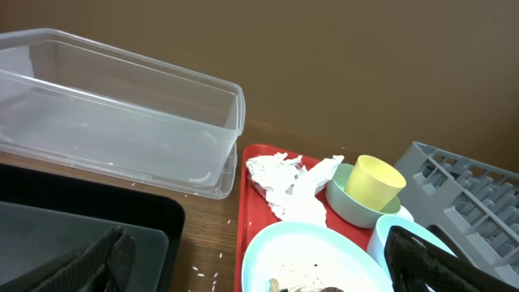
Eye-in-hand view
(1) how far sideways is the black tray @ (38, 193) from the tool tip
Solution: About 0.219 m to the left, I think.
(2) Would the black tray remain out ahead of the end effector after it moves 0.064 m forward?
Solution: Yes.
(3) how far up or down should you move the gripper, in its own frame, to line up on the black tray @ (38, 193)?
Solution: It's 0.083 m down.
